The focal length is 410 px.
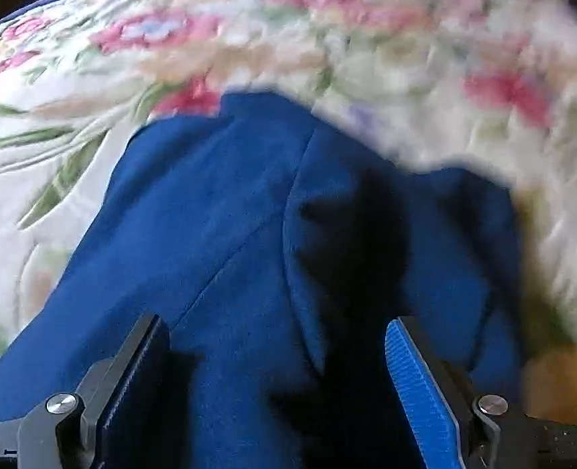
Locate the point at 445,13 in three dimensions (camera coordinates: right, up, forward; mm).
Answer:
(300, 411, 655)

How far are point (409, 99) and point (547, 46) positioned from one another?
15.11 inches

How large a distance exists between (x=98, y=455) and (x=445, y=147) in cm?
36.9

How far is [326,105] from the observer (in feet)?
1.309

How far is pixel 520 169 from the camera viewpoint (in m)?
0.340

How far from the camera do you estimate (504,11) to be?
2.287 ft

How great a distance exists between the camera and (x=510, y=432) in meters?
0.066

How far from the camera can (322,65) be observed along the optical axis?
45.7 cm

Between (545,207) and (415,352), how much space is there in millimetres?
290

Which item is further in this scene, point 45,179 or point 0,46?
point 0,46

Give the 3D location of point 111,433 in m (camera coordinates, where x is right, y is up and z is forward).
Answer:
(-0.035, -0.041, 0.071)

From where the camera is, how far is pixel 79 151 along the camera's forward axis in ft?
1.121

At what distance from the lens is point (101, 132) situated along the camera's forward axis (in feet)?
1.189

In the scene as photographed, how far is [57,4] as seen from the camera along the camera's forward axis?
675 mm

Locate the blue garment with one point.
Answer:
(254, 297)

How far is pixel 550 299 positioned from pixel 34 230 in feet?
1.274

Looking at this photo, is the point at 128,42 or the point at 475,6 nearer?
the point at 128,42

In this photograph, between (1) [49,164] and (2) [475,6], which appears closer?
(1) [49,164]
